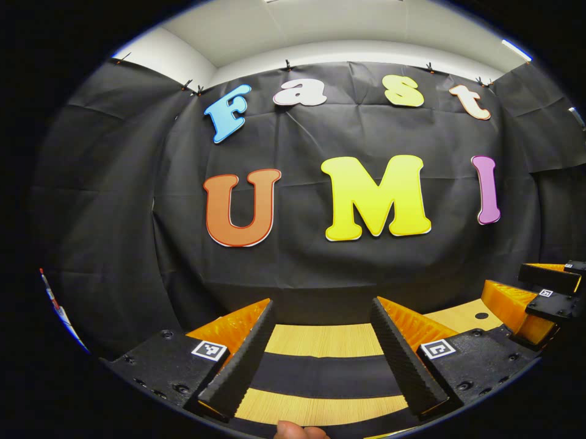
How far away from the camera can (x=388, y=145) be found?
0.496 m

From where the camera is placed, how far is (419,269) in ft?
1.524

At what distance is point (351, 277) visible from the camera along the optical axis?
49.9 centimetres

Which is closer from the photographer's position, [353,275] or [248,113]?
[353,275]

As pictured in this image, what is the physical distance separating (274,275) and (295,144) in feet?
1.509

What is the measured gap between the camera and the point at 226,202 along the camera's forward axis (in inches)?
24.35

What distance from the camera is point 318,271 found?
1.709 feet

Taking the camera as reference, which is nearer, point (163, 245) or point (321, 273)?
point (321, 273)

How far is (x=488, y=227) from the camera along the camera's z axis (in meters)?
0.404

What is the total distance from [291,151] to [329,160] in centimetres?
13.3

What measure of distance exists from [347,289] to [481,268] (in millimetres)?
508

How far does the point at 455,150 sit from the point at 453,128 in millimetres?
97

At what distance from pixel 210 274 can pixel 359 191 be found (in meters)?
0.576

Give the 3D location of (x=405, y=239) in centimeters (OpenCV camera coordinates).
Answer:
(30.6, 6.4, 46.7)

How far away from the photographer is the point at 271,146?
599 mm

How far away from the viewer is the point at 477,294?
1.404 feet

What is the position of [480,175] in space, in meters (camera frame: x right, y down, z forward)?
(0.593, -0.174, 0.397)

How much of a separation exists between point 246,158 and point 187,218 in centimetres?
35.3

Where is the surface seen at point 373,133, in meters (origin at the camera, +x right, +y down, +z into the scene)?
(0.233, -0.299, 0.501)

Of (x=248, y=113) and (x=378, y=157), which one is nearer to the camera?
(x=378, y=157)

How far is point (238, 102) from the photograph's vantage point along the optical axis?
0.654 m
